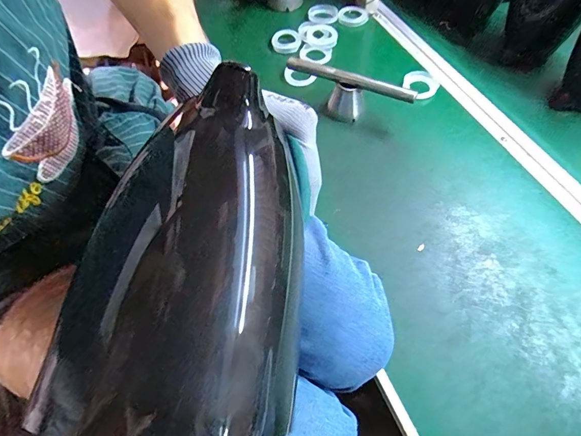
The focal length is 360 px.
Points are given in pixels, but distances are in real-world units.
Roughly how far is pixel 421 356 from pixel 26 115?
40.0 centimetres

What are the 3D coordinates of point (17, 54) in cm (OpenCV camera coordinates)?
(-16.0, -9.6, 22.9)

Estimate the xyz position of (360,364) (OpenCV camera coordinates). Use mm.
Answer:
(56, 115, 279)

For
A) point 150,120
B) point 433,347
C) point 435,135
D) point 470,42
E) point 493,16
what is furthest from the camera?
point 470,42

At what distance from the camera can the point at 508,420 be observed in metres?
0.33

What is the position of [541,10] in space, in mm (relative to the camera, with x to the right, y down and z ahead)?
(442, -366, 593)

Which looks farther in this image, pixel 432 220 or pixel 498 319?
pixel 432 220

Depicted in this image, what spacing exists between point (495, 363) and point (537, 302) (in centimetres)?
9.2

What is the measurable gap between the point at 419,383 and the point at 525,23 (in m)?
0.67

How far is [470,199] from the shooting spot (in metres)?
0.47

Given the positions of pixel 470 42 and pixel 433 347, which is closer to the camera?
pixel 433 347

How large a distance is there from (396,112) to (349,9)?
0.994ft

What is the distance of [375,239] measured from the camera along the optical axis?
0.44 metres

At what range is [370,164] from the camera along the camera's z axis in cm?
51.8

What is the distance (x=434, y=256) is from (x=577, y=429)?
21.3 cm

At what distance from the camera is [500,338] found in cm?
37.0

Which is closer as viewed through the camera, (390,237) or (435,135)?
(390,237)

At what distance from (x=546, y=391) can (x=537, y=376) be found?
1.5cm

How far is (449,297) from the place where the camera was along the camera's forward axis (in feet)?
1.31

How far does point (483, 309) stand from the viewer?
0.39 meters

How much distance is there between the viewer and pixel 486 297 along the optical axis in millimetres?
396

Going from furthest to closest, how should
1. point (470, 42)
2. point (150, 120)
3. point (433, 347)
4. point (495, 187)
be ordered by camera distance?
point (470, 42) > point (495, 187) > point (150, 120) > point (433, 347)

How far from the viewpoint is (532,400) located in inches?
13.31
